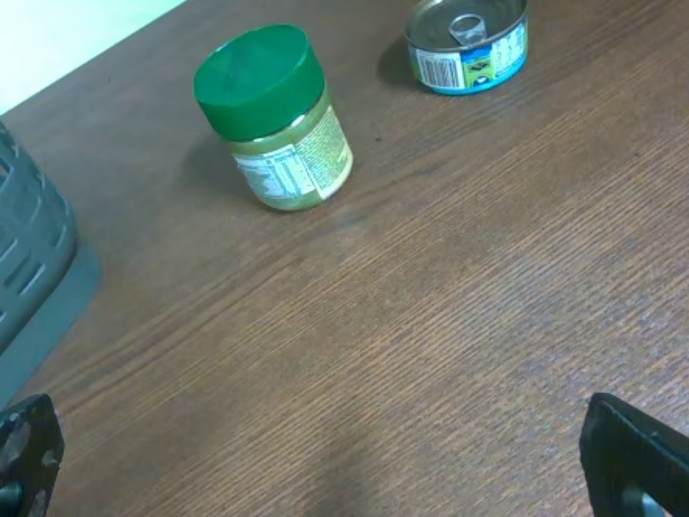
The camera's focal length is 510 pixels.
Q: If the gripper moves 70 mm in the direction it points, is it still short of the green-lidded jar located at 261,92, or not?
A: Yep
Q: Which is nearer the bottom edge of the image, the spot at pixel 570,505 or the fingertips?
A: The spot at pixel 570,505
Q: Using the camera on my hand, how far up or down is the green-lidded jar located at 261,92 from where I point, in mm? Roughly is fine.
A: up by 34
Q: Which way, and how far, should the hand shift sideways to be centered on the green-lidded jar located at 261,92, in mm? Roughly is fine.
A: left by 31
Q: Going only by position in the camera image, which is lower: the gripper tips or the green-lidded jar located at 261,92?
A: The gripper tips
